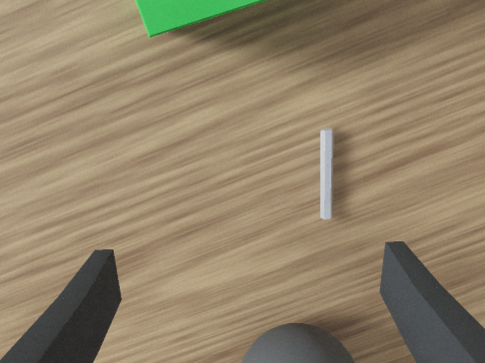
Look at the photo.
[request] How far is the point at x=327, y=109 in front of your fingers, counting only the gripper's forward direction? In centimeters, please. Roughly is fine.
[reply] That'd be 6 cm.
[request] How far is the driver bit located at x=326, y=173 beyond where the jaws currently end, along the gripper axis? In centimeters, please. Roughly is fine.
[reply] Roughly 5 cm.
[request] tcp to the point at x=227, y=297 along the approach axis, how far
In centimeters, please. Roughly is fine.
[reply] Estimated 6 cm.
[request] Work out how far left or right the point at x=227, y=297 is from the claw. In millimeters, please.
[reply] 13 mm to the left.
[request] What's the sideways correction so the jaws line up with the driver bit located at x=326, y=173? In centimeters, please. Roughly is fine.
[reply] Close to 4 cm to the right.
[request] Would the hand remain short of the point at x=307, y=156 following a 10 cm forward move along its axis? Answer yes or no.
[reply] no
